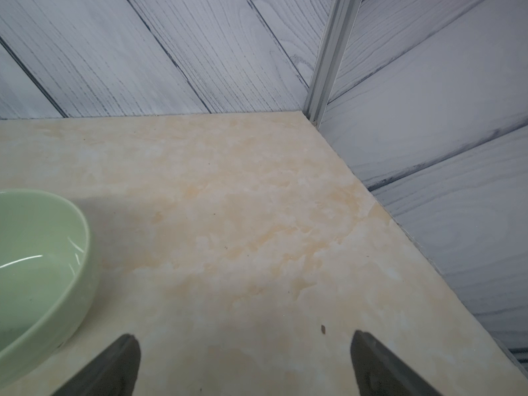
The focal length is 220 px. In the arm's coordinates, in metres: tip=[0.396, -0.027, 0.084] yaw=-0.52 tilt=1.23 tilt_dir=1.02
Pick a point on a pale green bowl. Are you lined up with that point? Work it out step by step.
Pale green bowl: at (15, 266)
Going straight down, the gripper lands at: (236, 373)
Offset right in the picture ≈ -0.160 m
Offset up in the picture ≈ 0.049 m
Picture right, in the arm's axes = (cos(yaw), sin(yaw)) = (cos(-0.52), sin(-0.52)) = (0.868, -0.497)
Picture up, in the arm's axes = (-sin(yaw), cos(yaw)) = (0.497, 0.868)
Move = offset right · picture right + offset up · picture up = -0.160 · (0.868, -0.497) + 0.049 · (0.497, 0.868) = (-0.115, 0.122) m
Target = tip + move = (0.396, -0.027) + (-0.115, 0.122) = (0.281, 0.095) m
Distance to move = √((-0.115)² + 0.122²) = 0.168 m
Lined up (within 0.02 m)? 0.168 ≥ 0.02, so no
